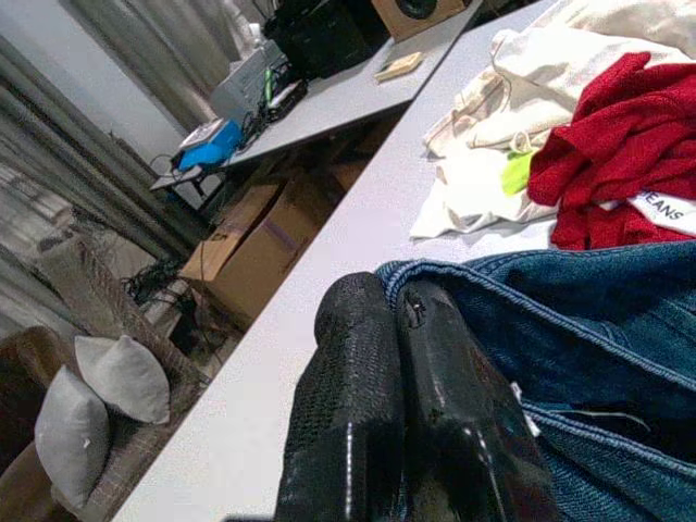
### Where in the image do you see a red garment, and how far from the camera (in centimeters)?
column 609, row 143, 30.8 centimetres

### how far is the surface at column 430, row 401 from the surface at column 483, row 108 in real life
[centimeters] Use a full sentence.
The real-world distance between the surface at column 483, row 108 and the surface at column 430, row 401 is approximately 53.5 centimetres.

